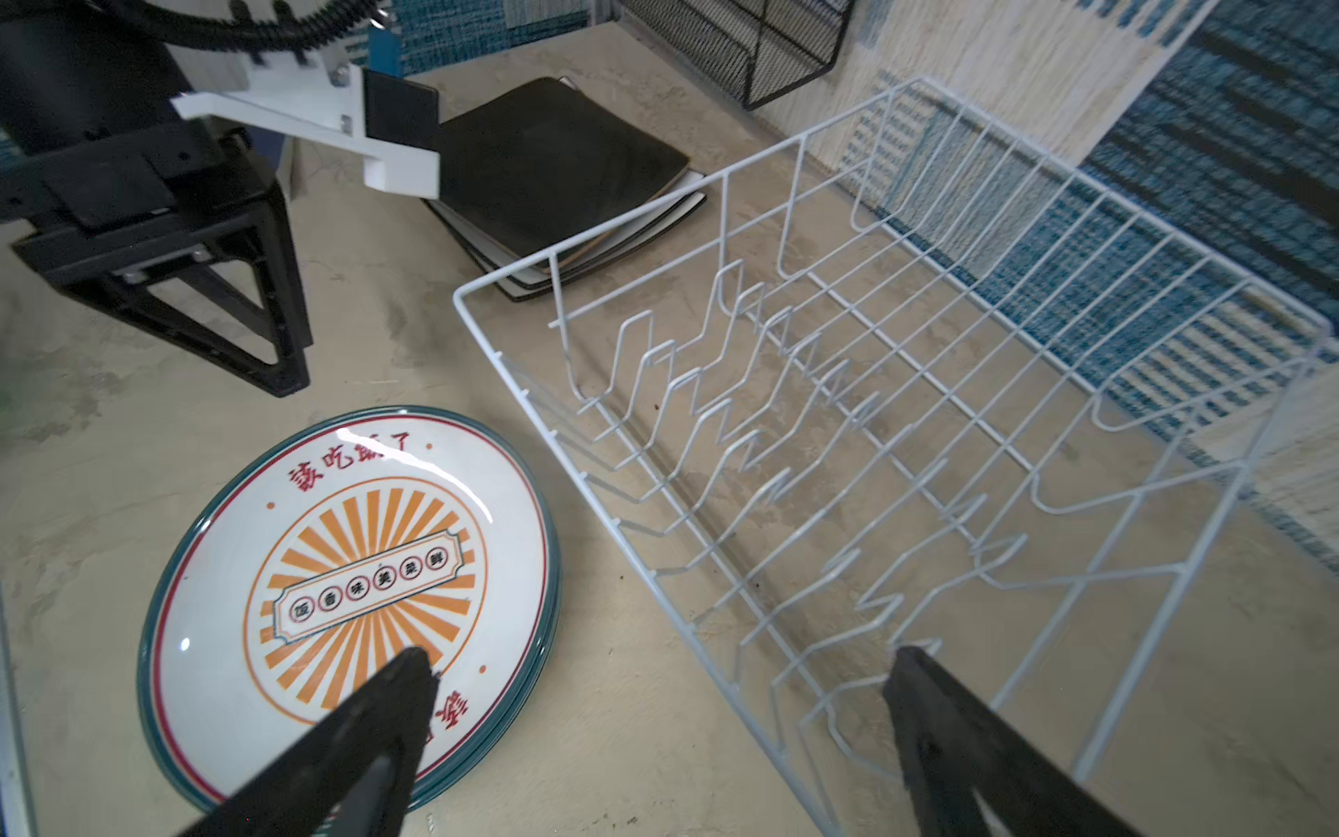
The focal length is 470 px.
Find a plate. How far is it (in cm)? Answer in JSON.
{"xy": [379, 542], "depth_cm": 28.4}
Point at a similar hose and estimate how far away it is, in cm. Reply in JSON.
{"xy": [202, 33], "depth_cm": 16.5}
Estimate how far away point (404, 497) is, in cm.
29.8
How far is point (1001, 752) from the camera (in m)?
0.066
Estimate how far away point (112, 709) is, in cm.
25.1
